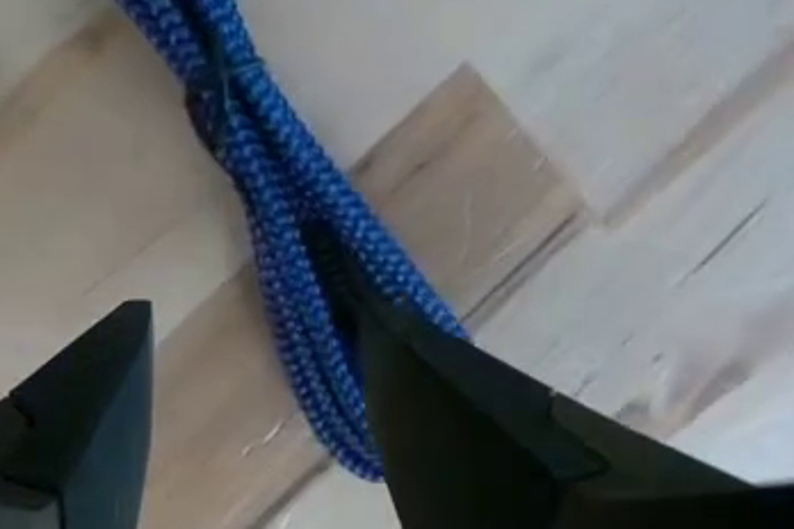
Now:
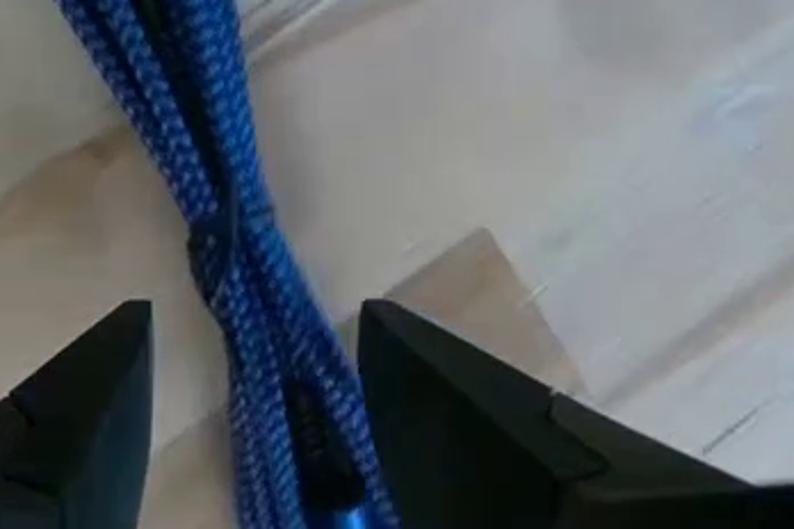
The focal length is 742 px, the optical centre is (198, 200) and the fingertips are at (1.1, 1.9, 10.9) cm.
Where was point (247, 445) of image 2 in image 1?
[279, 299]
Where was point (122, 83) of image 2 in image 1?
out of view
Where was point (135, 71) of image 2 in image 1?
out of view
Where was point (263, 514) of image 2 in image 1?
[307, 364]
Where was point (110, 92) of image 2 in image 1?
out of view
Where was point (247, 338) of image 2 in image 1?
[255, 182]
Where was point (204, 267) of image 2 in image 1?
[205, 121]
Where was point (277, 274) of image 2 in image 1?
[274, 117]
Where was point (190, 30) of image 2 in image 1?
out of view
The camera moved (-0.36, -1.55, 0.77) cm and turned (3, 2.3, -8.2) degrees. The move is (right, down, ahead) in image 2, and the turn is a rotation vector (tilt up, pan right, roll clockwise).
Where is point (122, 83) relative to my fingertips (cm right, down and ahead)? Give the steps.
In image 1: out of view, so can't triangulate
Depth ≈ 10.6 cm
Right of the camera = (x − centre x) × depth / focal length = (122 − 198) × 10.6 / 742 = -1.1 cm
Down from the camera = (y − centre y) × depth / focal length = (83 − 200) × 10.6 / 742 = -1.7 cm
From the fingertips = (right, down, depth) − fingertips = (-1.1, -1.7, 10.6) − (1.1, 1.9, 10.9) = (-2.2, -3.6, -0.3) cm
Between the fingers? no
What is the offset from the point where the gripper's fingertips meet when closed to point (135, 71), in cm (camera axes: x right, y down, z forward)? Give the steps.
In image 1: out of view, so can't triangulate
Depth ≈ 10.5 cm
Right of the camera = (x − centre x) × depth / focal length = (135 − 198) × 10.5 / 742 = -0.9 cm
Down from the camera = (y − centre y) × depth / focal length = (71 − 200) × 10.5 / 742 = -1.8 cm
From the fingertips = (right, down, depth) − fingertips = (-0.9, -1.8, 10.5) − (1.1, 1.9, 10.9) = (-2.0, -3.7, -0.4) cm
Between the fingers? no
